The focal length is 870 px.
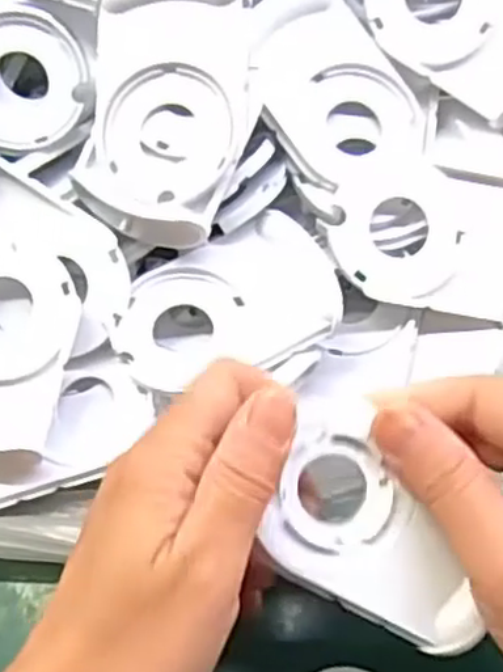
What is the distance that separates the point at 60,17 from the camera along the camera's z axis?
355mm

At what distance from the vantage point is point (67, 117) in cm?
35.4

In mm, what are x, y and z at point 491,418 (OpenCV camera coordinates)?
(70, 24, 256)

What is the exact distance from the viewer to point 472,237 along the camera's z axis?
34.5 centimetres

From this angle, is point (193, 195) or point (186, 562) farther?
point (193, 195)

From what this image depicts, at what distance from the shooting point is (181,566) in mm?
225

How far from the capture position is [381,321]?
34.9cm

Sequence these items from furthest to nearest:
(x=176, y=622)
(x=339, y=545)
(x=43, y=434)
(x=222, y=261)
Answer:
(x=222, y=261) → (x=43, y=434) → (x=339, y=545) → (x=176, y=622)

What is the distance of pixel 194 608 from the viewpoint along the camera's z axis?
22.2 cm

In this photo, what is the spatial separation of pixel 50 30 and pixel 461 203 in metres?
0.178

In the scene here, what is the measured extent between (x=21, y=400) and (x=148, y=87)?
128 millimetres

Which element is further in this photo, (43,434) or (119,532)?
(43,434)

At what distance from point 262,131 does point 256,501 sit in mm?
165

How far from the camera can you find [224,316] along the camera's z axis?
33.2cm

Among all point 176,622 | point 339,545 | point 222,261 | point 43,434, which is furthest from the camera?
point 222,261

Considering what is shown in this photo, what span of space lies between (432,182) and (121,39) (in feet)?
0.432

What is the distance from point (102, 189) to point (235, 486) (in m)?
0.147

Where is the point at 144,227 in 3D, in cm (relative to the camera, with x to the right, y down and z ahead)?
(-4.2, -4.2, 33.7)

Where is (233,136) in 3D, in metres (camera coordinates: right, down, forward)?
(-0.007, -0.073, 0.325)

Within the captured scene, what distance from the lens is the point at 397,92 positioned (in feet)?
1.177

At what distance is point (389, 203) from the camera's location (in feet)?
1.145

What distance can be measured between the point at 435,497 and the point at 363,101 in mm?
177
